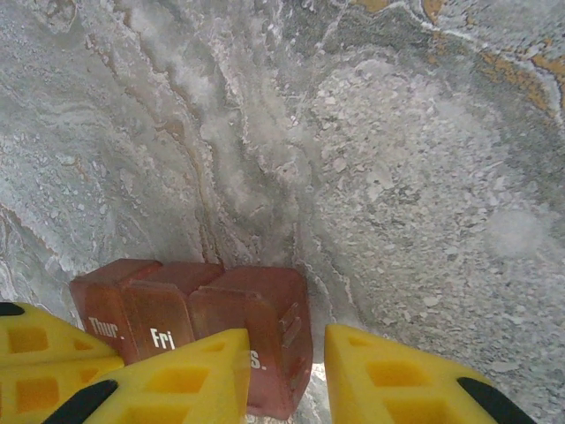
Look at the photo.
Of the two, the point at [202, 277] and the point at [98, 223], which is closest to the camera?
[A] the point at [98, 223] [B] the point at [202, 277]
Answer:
B
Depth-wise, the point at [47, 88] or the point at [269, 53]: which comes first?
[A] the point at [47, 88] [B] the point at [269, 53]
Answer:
B
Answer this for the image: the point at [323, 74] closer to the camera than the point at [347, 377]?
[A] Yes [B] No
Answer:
B
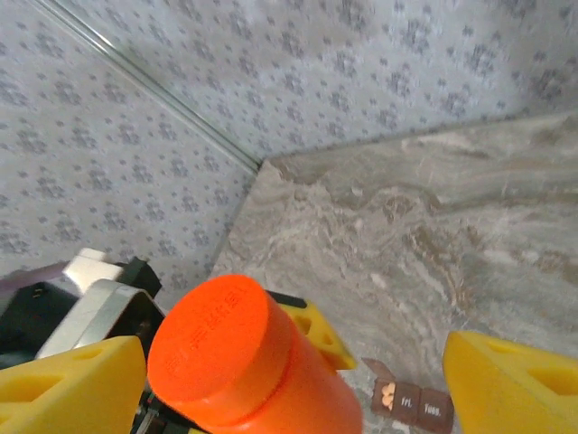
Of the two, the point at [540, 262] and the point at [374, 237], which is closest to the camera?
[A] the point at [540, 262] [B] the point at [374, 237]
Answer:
A
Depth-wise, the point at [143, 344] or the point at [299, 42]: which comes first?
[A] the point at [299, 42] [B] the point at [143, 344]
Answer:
B
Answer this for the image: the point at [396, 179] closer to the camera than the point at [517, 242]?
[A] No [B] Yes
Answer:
A
